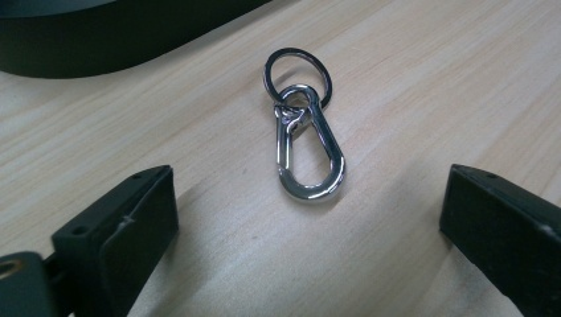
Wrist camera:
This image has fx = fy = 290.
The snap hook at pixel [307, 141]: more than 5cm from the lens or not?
yes
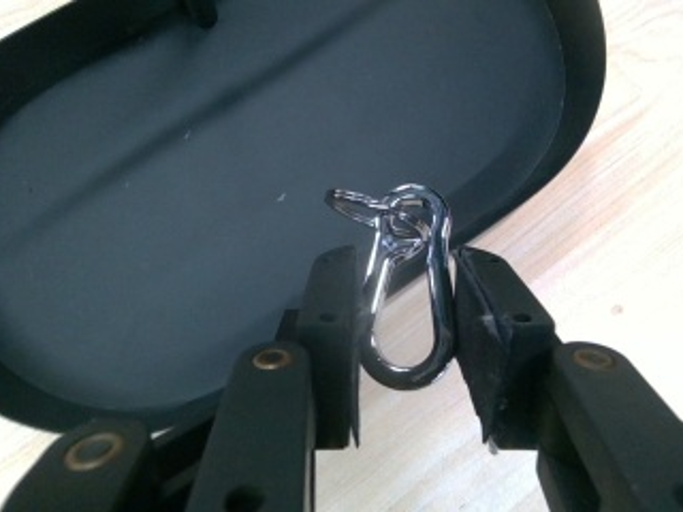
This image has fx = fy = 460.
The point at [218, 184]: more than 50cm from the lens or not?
no
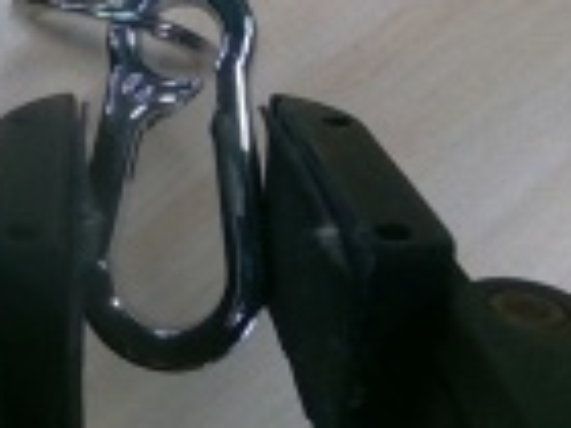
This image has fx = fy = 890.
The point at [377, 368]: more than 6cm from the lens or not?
yes
